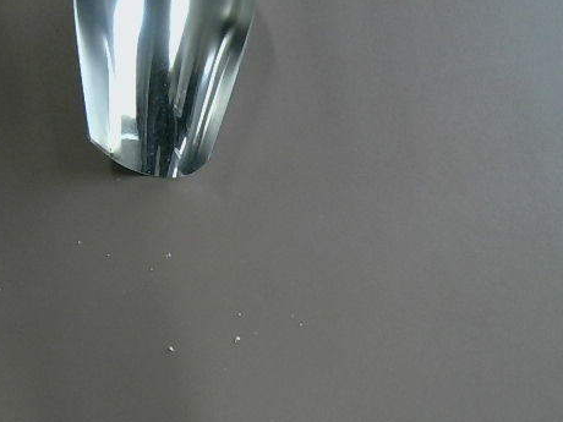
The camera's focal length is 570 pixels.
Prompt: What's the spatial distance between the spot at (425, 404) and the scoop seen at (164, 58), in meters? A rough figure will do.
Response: 0.25

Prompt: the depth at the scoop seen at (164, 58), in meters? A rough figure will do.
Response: 0.32

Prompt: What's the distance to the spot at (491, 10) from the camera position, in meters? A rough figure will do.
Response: 0.34

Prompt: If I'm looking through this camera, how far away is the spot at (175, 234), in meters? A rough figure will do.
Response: 0.34

